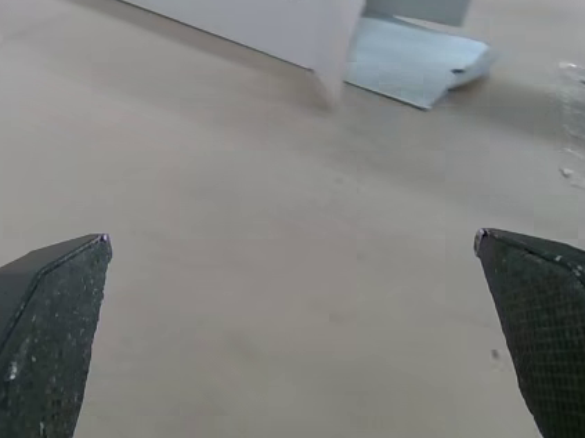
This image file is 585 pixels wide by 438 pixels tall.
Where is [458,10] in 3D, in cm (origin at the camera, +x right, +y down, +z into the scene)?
(13.6, -17.3, 45.0)

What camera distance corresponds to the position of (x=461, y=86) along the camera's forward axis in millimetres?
386

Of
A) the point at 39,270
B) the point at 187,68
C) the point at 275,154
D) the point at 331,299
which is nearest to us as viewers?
the point at 39,270

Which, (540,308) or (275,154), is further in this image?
(275,154)

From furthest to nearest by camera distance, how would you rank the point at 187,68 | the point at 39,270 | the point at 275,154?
the point at 187,68, the point at 275,154, the point at 39,270

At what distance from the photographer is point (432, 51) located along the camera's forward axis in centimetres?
42.0

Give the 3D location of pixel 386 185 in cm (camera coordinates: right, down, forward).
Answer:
(4.7, -1.7, 27.4)

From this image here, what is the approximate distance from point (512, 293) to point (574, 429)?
0.024 metres

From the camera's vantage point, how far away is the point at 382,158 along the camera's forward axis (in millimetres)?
294

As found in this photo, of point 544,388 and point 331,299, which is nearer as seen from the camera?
point 544,388

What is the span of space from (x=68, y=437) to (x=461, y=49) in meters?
0.428

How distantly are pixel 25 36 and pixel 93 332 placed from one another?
329 millimetres

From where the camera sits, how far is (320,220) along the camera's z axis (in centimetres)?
24.3

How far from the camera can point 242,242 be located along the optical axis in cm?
22.4

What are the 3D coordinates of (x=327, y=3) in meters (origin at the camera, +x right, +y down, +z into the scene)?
(0.021, -0.136, 0.340)

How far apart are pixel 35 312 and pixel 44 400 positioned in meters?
0.011

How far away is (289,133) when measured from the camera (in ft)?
0.988

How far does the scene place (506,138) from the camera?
1.092 feet

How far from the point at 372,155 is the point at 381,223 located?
0.198ft

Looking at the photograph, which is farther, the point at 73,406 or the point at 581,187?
the point at 581,187

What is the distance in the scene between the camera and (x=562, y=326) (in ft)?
0.252

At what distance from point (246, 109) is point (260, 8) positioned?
0.093 metres

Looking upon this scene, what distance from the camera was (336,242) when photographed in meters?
0.233
